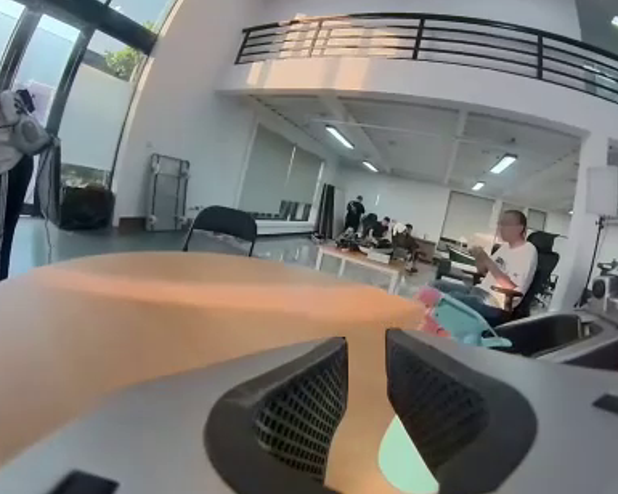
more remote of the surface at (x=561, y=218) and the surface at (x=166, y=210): surface at (x=561, y=218)
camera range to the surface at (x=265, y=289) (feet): 2.0
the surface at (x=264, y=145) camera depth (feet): 16.1
